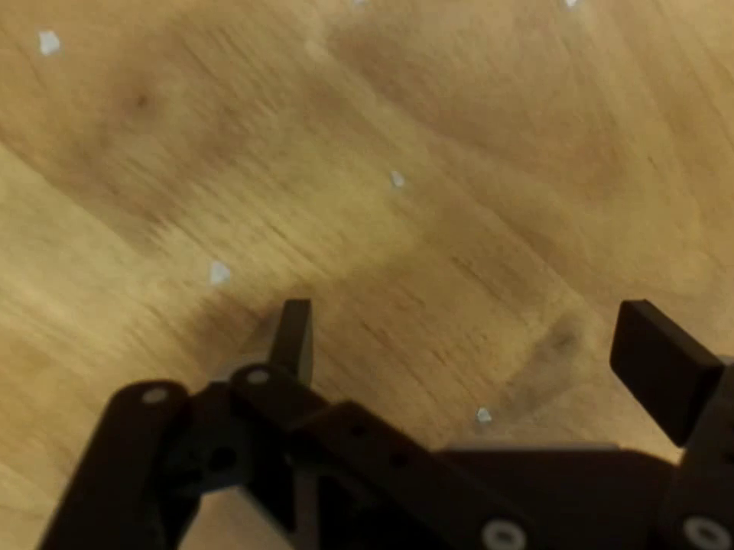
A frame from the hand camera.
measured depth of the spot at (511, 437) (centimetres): 18.3
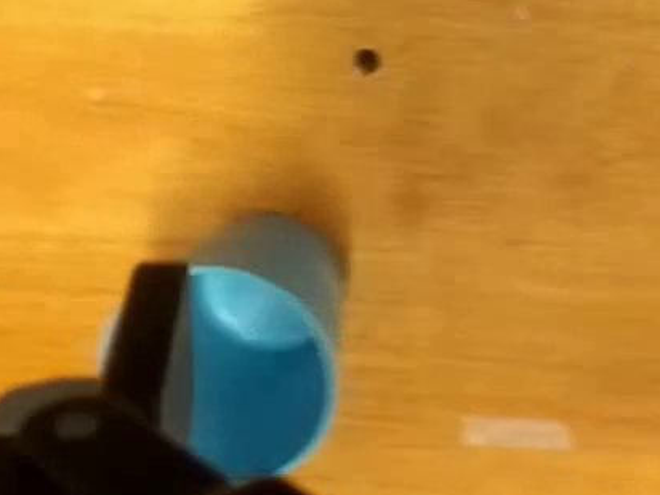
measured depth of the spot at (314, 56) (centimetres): 43.0
